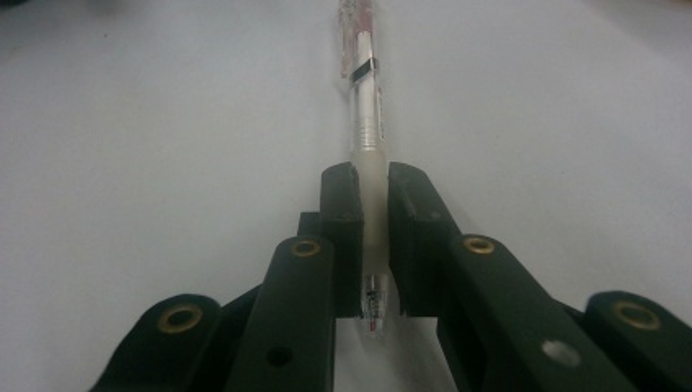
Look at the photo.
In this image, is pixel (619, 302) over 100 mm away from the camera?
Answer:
Nope.
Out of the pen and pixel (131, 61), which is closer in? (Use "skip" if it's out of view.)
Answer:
Checking the pen against pixel (131, 61), the one with less depth is the pen.
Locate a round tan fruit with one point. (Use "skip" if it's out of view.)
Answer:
skip
